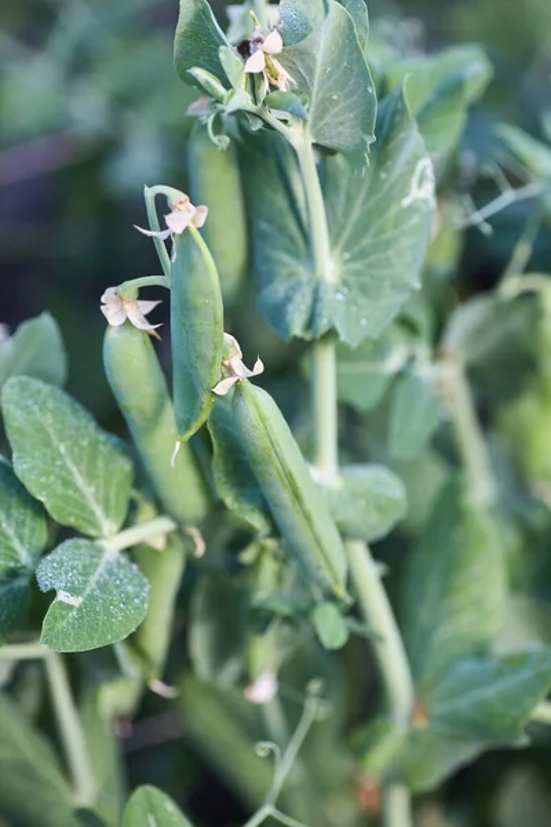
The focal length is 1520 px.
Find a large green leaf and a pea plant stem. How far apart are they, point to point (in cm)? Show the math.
Large green leaf: at (356, 229), depth ≈ 48.5 cm
Pea plant stem: at (329, 467), depth ≈ 49.8 cm
Difference across the image ≈ 7.7 cm
Depth difference = 49.8 - 48.5 = 1.3 cm
Straight-line distance = √(difference across the image² + depth difference²) = √(7.7² + 1.3²) = 7.8 cm
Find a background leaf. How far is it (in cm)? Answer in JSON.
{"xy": [453, 586], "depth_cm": 57.2}
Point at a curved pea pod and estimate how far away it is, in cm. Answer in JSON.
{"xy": [288, 485], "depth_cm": 44.0}
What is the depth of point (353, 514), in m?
0.491
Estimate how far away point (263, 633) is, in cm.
50.5
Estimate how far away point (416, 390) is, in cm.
58.2
